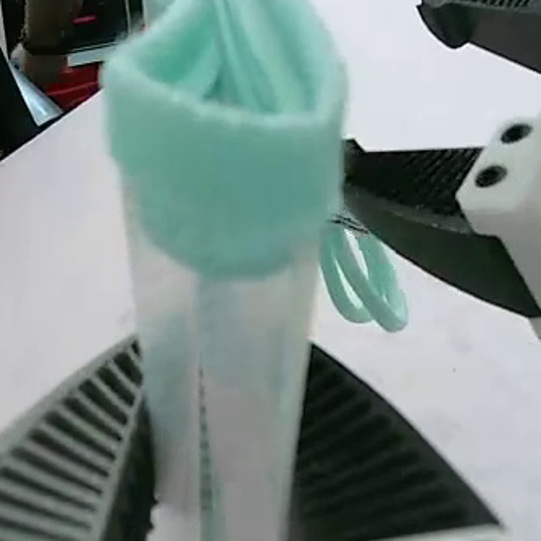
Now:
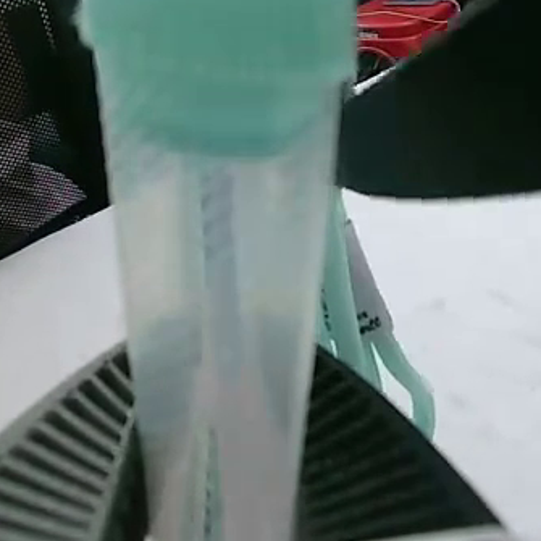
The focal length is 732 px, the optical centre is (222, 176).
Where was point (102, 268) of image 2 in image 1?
[26, 203]
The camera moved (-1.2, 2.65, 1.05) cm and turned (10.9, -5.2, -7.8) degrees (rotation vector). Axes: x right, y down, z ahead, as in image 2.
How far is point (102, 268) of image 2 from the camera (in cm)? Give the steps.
In image 1: (26, 203)
Lens distortion: small
Corrected for the turn = (26, 203) rotated by (-10.9, 5.2, 7.8) degrees = (81, 320)
Shift in y = 320 − 268 = 52 px
Pixels from centre = 320 − 176 = 144 px
Depth = (focal length × move down − pixels from centre × move ahead) / shift = (732 × 2.65 − 144 × 1.05) / 52 = (1939.8 − 151.2) / 52 = 1788.6 / 52 = 34.4 cm
